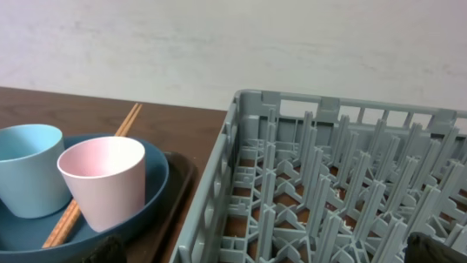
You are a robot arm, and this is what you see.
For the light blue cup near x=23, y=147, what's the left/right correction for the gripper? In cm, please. Left: 26.4cm
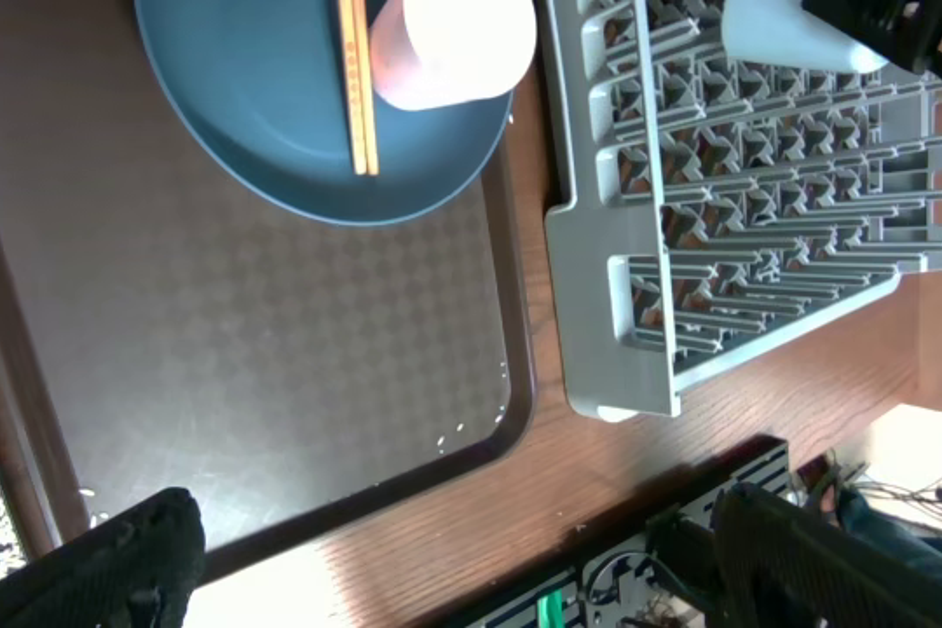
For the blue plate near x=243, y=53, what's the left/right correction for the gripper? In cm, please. Left: 11.4cm
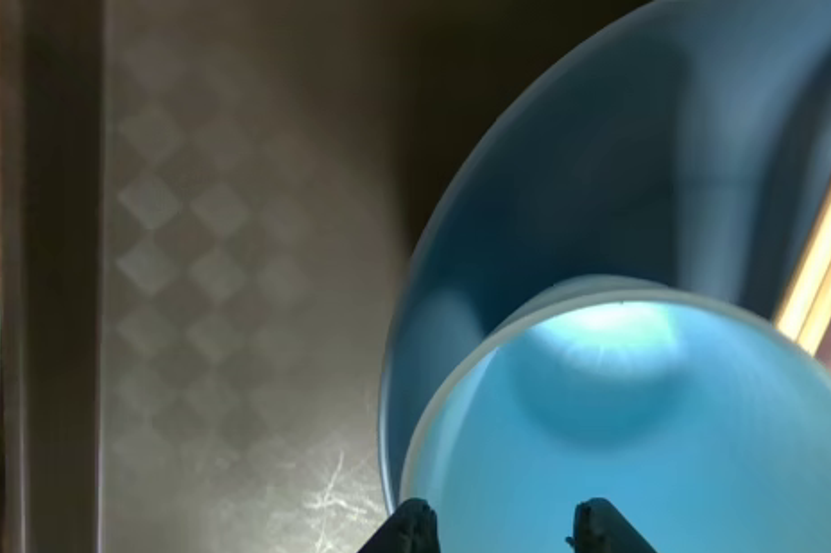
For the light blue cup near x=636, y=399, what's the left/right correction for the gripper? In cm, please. Right: 3.8cm
